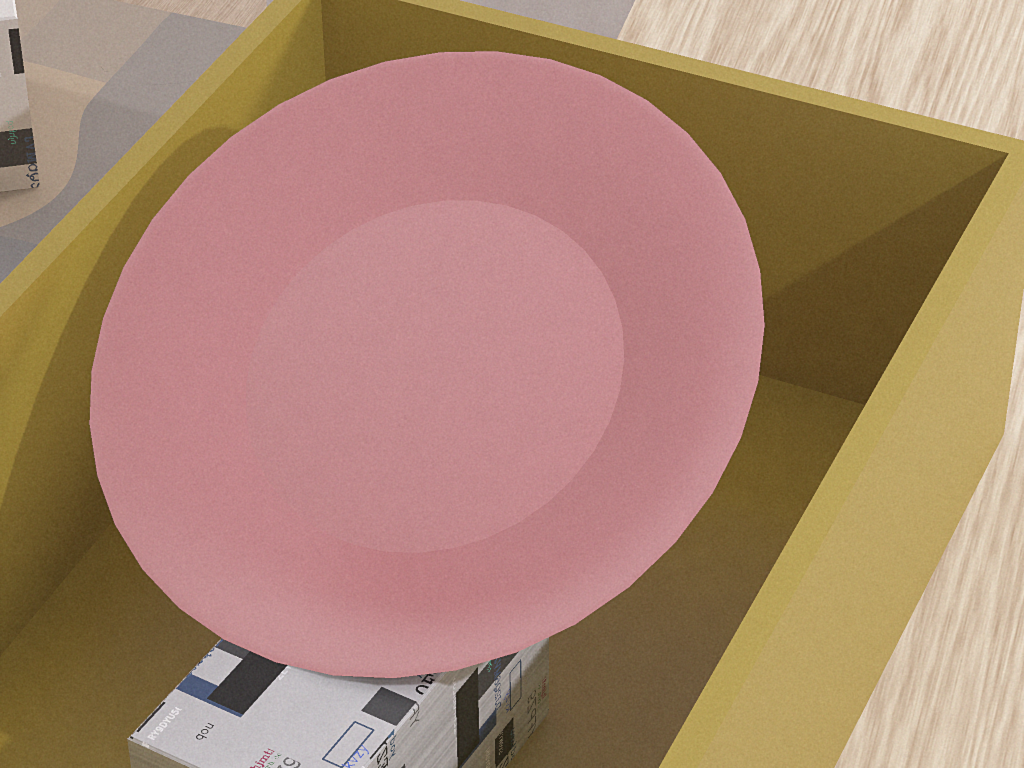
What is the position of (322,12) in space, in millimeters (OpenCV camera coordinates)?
(-65, -127, 1001)

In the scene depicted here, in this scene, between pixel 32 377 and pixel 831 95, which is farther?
pixel 831 95

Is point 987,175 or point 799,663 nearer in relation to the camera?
point 799,663

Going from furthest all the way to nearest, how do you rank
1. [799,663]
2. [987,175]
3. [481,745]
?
1. [987,175]
2. [481,745]
3. [799,663]

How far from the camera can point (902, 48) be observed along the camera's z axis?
46.26 inches

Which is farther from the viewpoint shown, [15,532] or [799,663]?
[15,532]

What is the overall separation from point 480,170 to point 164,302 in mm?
103

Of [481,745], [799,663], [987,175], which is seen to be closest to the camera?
[799,663]

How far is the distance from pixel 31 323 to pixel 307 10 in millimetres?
176

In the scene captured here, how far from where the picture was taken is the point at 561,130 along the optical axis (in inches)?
34.34

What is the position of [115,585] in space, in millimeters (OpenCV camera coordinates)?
(-127, 64, 936)

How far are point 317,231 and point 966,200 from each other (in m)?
0.209

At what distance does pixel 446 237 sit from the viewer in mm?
877

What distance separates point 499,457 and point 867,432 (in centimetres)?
10.6

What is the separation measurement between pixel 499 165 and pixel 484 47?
4.39 inches

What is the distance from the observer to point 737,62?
1168 millimetres

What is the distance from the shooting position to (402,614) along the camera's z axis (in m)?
0.815

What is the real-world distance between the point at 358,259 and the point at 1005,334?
0.217m

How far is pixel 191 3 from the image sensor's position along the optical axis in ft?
9.433

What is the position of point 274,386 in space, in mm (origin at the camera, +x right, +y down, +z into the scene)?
(-71, 1, 869)

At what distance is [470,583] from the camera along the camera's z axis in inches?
32.17

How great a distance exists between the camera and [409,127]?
887 millimetres

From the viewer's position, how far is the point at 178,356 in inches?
34.35
